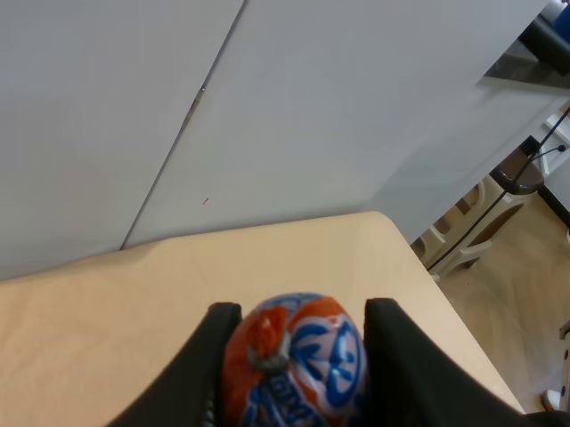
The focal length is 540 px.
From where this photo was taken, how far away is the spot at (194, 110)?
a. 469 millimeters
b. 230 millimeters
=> a
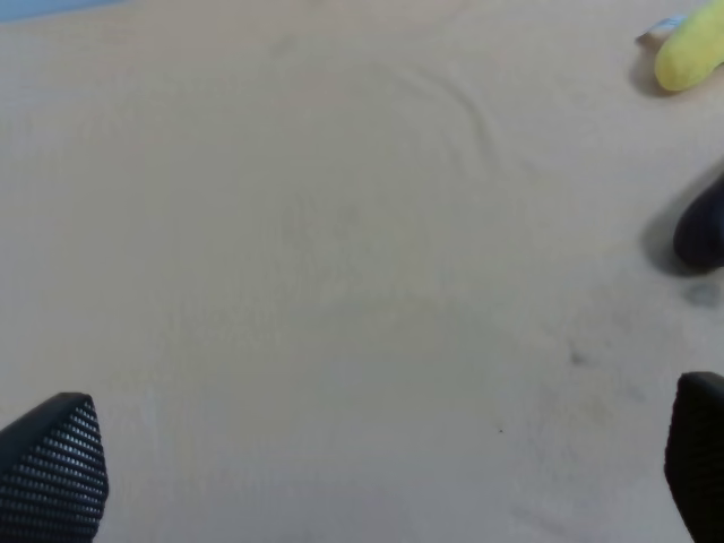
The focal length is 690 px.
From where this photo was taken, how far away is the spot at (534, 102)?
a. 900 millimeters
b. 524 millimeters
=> b
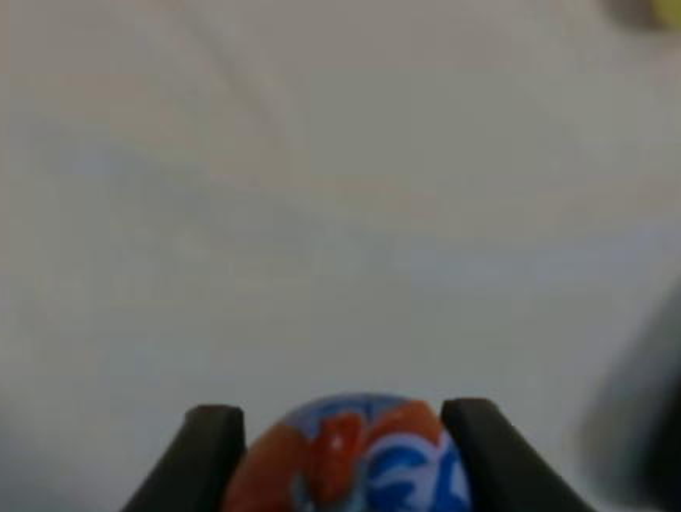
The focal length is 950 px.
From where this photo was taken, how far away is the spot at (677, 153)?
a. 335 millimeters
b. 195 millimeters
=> a
